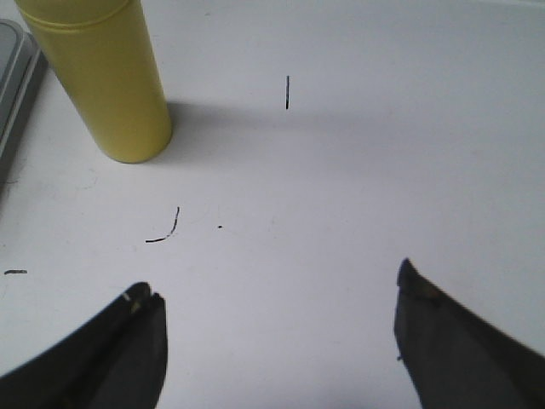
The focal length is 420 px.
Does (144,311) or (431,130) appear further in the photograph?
(431,130)

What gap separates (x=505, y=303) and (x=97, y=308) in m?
0.297

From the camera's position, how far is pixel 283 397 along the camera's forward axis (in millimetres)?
279

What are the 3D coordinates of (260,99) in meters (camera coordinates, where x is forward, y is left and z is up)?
(0.383, 0.009, 0.087)

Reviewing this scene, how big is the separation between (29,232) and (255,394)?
7.95 inches

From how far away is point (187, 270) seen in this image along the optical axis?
12.26 inches

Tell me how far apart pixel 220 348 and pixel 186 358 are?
0.075 feet

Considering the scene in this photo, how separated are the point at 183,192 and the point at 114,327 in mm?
255

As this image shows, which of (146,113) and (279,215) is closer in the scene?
(146,113)

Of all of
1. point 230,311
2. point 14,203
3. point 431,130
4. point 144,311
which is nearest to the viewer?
point 144,311

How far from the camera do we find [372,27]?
431mm

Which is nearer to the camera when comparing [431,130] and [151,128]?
[151,128]

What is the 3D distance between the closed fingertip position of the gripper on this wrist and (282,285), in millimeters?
198

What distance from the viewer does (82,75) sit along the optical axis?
249 mm

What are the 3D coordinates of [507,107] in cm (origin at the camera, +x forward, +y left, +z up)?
(39.9, -22.4, 8.2)

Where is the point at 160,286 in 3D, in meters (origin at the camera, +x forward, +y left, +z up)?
(0.305, 0.079, -0.067)

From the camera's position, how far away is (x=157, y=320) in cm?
10.9

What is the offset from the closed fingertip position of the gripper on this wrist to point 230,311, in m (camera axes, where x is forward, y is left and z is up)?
(0.184, 0.031, -0.052)

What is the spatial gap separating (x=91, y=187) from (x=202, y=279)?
0.117 metres

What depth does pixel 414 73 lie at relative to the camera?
409 mm

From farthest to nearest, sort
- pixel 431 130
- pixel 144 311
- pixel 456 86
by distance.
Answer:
pixel 456 86
pixel 431 130
pixel 144 311

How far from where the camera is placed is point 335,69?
0.405m

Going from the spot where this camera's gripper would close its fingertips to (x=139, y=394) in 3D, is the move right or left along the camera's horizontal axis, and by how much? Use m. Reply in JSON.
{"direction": "left", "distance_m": 0.033}

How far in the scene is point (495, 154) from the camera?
37.4cm

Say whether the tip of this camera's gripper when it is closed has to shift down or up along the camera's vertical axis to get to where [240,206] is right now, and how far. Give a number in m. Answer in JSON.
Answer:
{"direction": "up", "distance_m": 0.022}

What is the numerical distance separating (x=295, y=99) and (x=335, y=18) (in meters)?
0.113

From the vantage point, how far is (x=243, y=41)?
411mm
